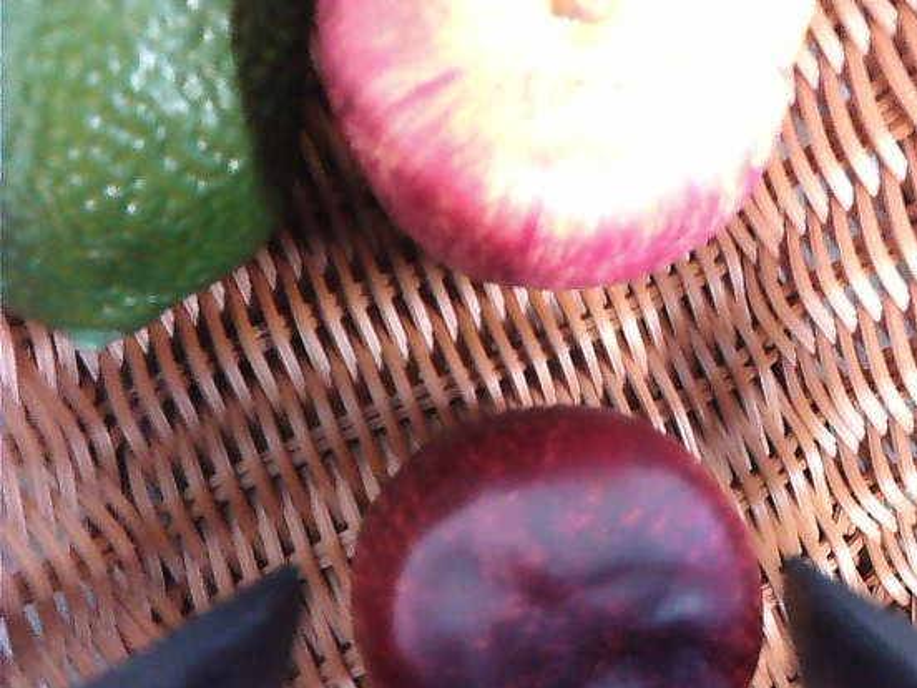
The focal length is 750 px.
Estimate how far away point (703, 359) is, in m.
0.16
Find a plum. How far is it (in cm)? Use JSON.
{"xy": [557, 600], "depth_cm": 9.3}
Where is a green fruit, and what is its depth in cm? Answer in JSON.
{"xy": [118, 150], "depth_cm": 10.1}
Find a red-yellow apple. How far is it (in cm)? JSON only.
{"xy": [563, 125], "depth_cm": 9.3}
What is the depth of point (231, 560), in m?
0.15
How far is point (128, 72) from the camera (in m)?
0.10
